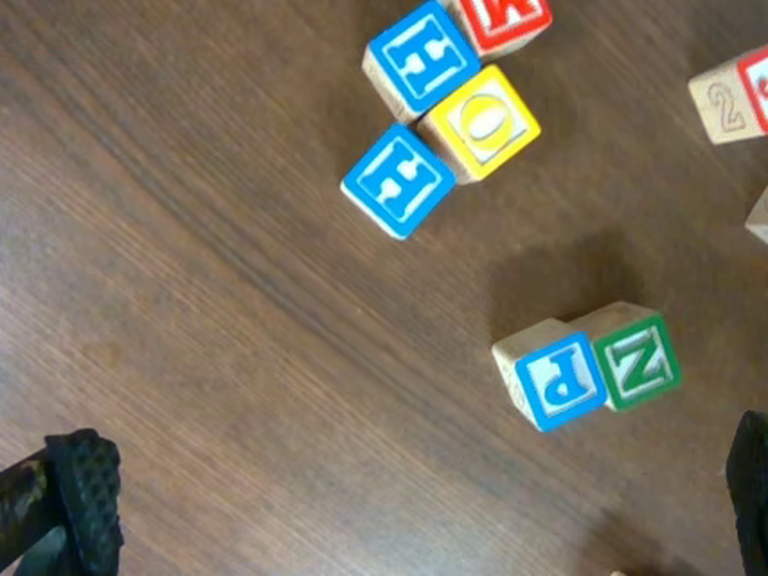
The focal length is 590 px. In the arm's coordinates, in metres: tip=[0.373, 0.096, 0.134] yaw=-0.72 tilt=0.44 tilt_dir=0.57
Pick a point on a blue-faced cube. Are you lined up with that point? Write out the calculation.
Blue-faced cube: pixel (398, 182)
Spot straight below the gripper: (357, 326)
Gap right in the picture ≈ 0.013 m
Gap up in the picture ≈ 0.055 m
Picture right, in the arm's axes = (cos(yaw), sin(yaw)) = (cos(-0.72), sin(-0.72)) = (0.752, -0.659)
Picture up, in the arm's axes = (-sin(yaw), cos(yaw)) = (0.659, 0.752)
Move = gap right × picture right + gap up × picture up = 0.013 × (0.752, -0.659) + 0.055 × (0.659, 0.752) = (0.046, 0.033) m
Target = tip + move = (0.373, 0.096) + (0.046, 0.033) = (0.419, 0.129) m
Length of the move = √(0.046² + 0.033²) = 0.057 m
Lined up (within 0.02 m)? 0.057 ≥ 0.02, so no
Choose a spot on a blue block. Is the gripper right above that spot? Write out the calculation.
Blue block: pixel (558, 371)
Spot straight below the gripper: (357, 326)
Gap right in the picture ≈ 0.073 m
Gap up in the picture ≈ -0.013 m
Picture right, in the arm's axes = (cos(yaw), sin(yaw)) = (cos(-0.72), sin(-0.72)) = (0.752, -0.659)
Picture up, in the arm's axes = (-sin(yaw), cos(yaw)) = (0.659, 0.752)
Move = gap right × picture right + gap up × picture up = 0.073 × (0.752, -0.659) + (-0.013) × (0.659, 0.752) = (0.046, -0.058) m
Target = tip + move = (0.373, 0.096) + (0.046, -0.058) = (0.419, 0.038) m
Length of the move = √(0.046² + (-0.058)²) = 0.074 m
Lined up (within 0.02 m)? 0.074 ≥ 0.02, so no
